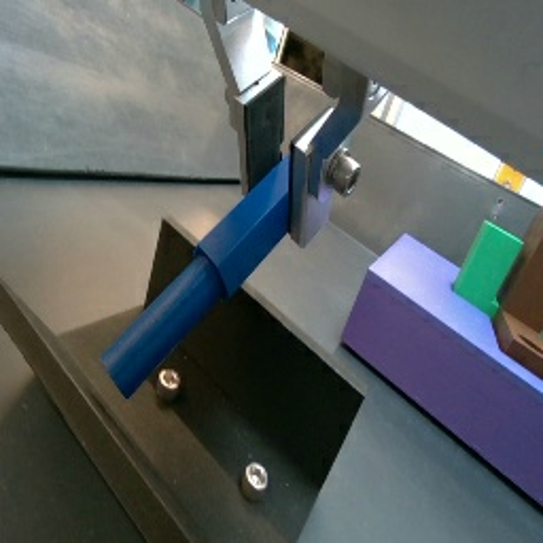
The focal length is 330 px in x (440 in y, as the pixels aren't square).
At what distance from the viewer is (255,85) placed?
0.130m

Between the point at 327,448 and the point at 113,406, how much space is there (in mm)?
91

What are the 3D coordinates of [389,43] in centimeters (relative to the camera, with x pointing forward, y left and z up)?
(6.5, -2.4, 3.4)

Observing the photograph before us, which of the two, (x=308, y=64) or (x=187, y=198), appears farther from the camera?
(x=308, y=64)

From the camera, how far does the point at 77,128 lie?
0.956 feet

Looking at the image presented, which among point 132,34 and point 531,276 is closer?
point 531,276

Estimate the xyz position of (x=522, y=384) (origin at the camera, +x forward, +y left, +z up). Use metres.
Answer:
(0.209, -0.164, -0.055)

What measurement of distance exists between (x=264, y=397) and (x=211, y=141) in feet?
1.184

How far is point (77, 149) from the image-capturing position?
0.287 m

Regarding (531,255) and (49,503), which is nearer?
(49,503)

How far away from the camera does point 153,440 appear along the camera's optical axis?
131 millimetres

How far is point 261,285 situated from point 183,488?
0.583 feet

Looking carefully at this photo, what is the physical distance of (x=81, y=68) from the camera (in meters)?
0.308

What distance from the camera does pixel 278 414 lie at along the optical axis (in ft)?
0.499

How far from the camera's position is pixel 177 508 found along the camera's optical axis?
11.3 cm

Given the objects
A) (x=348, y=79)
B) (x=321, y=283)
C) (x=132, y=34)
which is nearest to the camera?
(x=348, y=79)

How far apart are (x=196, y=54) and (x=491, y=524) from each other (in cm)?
50.0

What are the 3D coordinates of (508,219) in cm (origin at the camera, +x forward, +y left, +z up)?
(46.4, -34.3, 5.5)

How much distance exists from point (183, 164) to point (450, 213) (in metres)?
0.386

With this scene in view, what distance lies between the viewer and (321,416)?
0.466ft

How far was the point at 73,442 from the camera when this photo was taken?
12.5cm

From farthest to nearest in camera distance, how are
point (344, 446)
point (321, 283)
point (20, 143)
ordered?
point (321, 283), point (20, 143), point (344, 446)

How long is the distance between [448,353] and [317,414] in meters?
0.135
